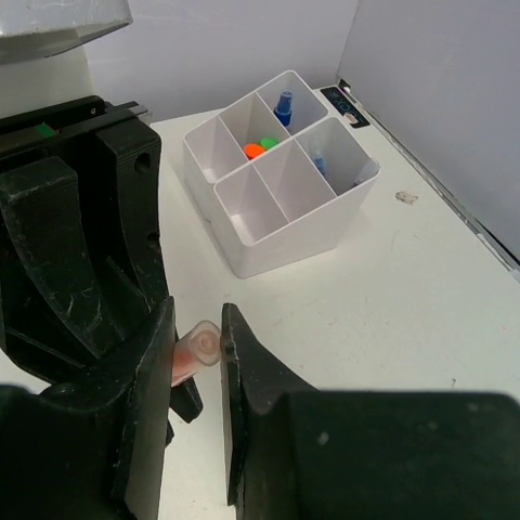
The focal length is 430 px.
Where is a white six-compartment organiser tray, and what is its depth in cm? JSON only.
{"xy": [293, 245], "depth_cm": 45.4}
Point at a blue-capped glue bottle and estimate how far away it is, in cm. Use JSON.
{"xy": [284, 106], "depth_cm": 52.4}
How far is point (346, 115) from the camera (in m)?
0.638
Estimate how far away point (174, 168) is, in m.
0.552
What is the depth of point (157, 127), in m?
0.593
